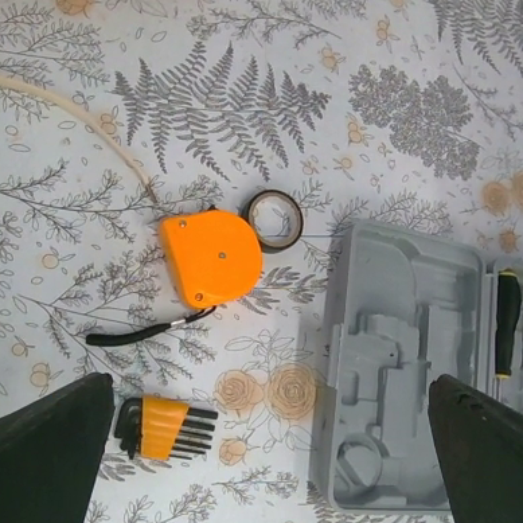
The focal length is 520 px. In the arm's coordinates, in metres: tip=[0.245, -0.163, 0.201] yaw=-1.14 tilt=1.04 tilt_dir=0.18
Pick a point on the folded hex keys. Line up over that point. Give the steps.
Folded hex keys: at (168, 429)
Spot straight below the gripper: (151, 383)
Offset right in the image: about 0.009 m
Offset up in the image: about -0.028 m
Image right, in the arm's axes = (cos(yaw), sin(yaw)) = (cos(-1.14), sin(-1.14)) = (0.418, -0.909)
Image up, in the arm's axes = (-sin(yaw), cos(yaw)) = (0.909, 0.418)
Move = offset right * image right + offset up * image up = 0.009 * (0.418, -0.909) + (-0.028) * (0.909, 0.418) = (-0.022, -0.020) m
Goal = tip + move = (0.245, -0.163) + (-0.022, -0.020) = (0.223, -0.183) m
Length of the move = sqrt((-0.022)^2 + (-0.020)^2) = 0.030 m
Lined up to begin with (within 0.02 m)? 0.030 >= 0.02, so no
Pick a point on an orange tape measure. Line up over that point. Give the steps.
Orange tape measure: at (211, 257)
Spot straight below the gripper: (151, 383)
Offset right in the image: about 0.031 m
Offset up in the image: about 0.077 m
Image right, in the arm's axes = (cos(yaw), sin(yaw)) = (cos(-1.14), sin(-1.14)) = (0.418, -0.909)
Image up, in the arm's axes = (-sin(yaw), cos(yaw)) = (0.909, 0.418)
Move = offset right * image right + offset up * image up = 0.031 * (0.418, -0.909) + 0.077 * (0.909, 0.418) = (0.083, 0.004) m
Goal = tip + move = (0.245, -0.163) + (0.083, 0.004) = (0.328, -0.159) m
Length of the move = sqrt(0.083^2 + 0.004^2) = 0.083 m
Lined up to begin with (within 0.02 m)? 0.083 >= 0.02, so no
